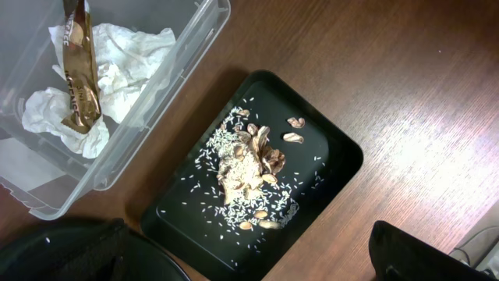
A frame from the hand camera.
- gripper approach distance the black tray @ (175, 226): 217 millimetres.
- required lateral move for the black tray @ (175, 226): Left.
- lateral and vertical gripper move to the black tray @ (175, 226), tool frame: 109 millimetres left and 204 millimetres down.
